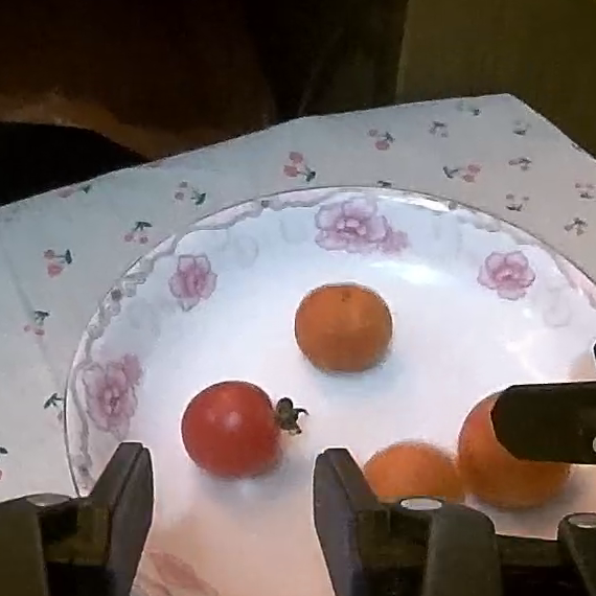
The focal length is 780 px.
<question>Does nudging the orange at column 503, row 480 on its left side, as the camera sees it, move it farther or closer, relative to the red tomato at column 230, row 423?</question>
<answer>Farther.</answer>
<question>Reading the image from left to right, which do you come to first, the orange at column 503, row 480 or the red tomato at column 230, row 423?</question>
<answer>The red tomato.</answer>
<question>For the part of the white flower-rimmed plate at column 486, row 310 to be deleted by the crop, which half of the frame should be trimmed off, left or right?</question>
<answer>Right.</answer>
